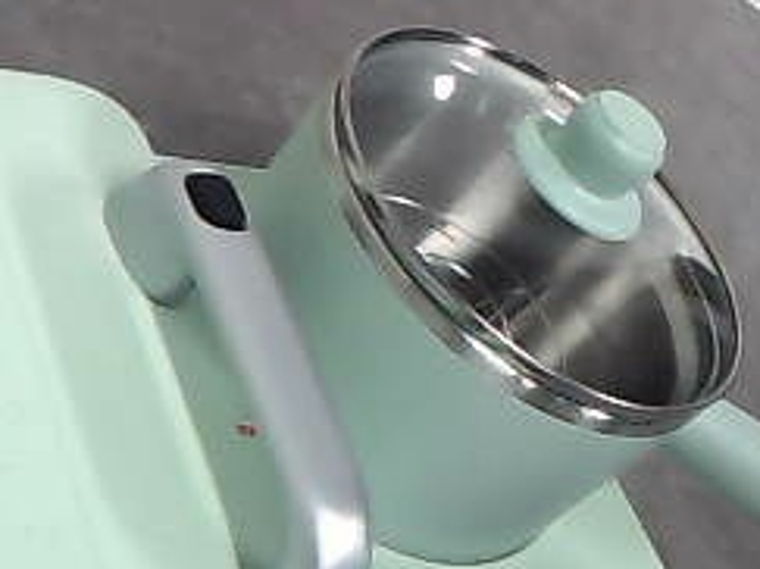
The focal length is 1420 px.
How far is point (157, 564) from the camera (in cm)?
34.9
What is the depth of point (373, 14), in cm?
78.3
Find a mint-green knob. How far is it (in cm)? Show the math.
Position in the image: (592, 157)
Edge pixels: (552, 204), (647, 109)
Span in the image = sqrt((647 - 552)^2 + (204 - 109)^2) = 134 px
True span ≈ 4.2 cm
Depth = focal length * true span / span in the image = 1420 * 4.2 / 134 = 44.5 cm
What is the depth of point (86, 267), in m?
0.403
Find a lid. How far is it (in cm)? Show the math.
Position in the image: (508, 189)
Edge pixels: (391, 34), (692, 410)
Span in the image = sqrt((692 - 391)^2 + (410 - 34)^2) = 482 px
True span ≈ 15.3 cm
Depth = focal length * true span / span in the image = 1420 * 15.3 / 482 = 45.1 cm
